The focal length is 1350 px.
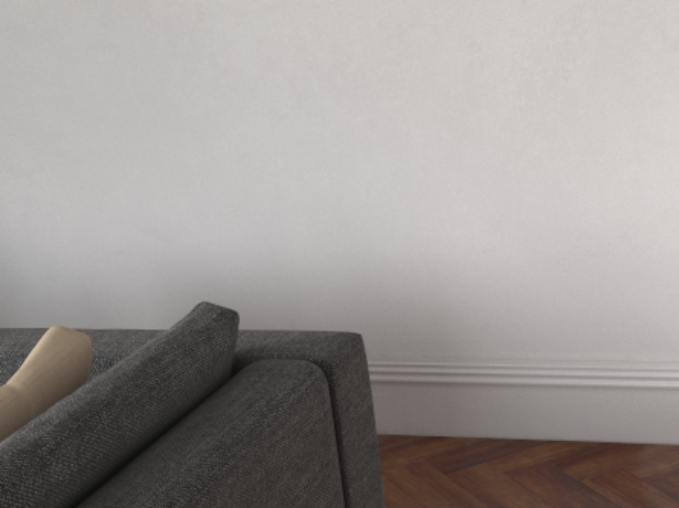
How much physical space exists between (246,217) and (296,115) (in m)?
0.36

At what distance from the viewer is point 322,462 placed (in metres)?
2.74

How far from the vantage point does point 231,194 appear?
4.03 m

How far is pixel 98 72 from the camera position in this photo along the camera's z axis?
407 cm

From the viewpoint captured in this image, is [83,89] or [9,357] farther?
[83,89]

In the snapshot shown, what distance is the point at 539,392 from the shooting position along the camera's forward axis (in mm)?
3824

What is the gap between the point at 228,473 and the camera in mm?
2371

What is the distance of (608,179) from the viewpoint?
359 centimetres

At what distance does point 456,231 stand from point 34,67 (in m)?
1.38

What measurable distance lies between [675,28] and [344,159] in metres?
0.99

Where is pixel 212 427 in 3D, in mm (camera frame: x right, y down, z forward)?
(-232, 319, 2483)

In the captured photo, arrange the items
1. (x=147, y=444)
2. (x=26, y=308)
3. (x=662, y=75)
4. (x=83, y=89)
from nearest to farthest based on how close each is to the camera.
(x=147, y=444), (x=662, y=75), (x=83, y=89), (x=26, y=308)

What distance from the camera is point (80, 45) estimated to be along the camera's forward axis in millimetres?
4069

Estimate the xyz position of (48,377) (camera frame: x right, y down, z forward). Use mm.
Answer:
(-528, 225, 2481)

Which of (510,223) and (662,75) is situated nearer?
(662,75)

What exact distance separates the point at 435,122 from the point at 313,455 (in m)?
1.32

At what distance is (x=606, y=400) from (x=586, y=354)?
0.47ft

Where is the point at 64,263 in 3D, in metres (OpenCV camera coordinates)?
(-0.86, 0.03, 4.32)

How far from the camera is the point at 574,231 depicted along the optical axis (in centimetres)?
366

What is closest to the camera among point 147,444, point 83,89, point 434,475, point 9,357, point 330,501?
point 147,444

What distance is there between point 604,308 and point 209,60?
52.2 inches

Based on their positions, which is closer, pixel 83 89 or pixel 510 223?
pixel 510 223

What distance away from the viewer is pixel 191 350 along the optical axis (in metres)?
2.62
